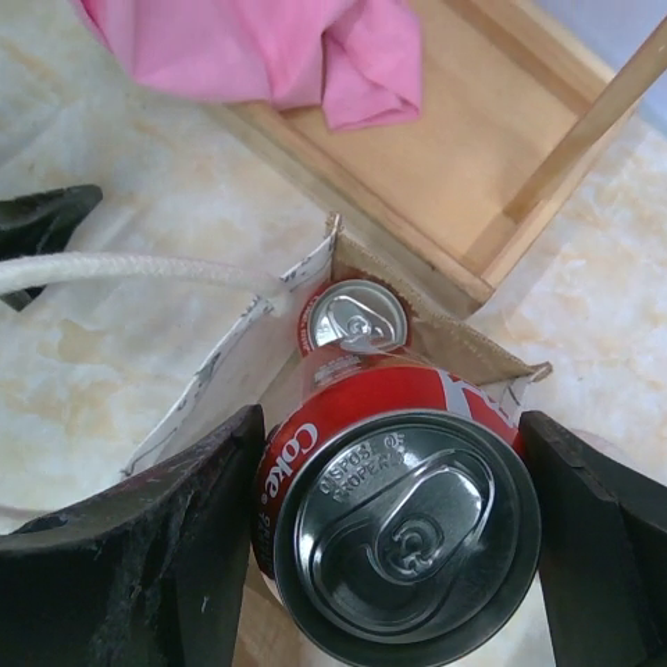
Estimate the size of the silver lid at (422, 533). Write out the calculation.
Actual size ≈ 5.0 cm
Edge pixels: (304, 489), (533, 575)
Size in pixels = √((533 − 304)² + (575 − 489)²) = 245 px
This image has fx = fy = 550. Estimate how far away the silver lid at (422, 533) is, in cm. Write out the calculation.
Distance from the camera = focal length × actual size / size in pixels = 550 × 5.0 / 245 = 11.2 cm
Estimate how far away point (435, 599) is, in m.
0.107
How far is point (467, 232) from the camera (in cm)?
44.4
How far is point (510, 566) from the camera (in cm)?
11.0
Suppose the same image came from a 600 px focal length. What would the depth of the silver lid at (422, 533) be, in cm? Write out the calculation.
Distance from the camera = focal length × actual size / size in pixels = 600 × 5.0 / 245 = 12.2 cm
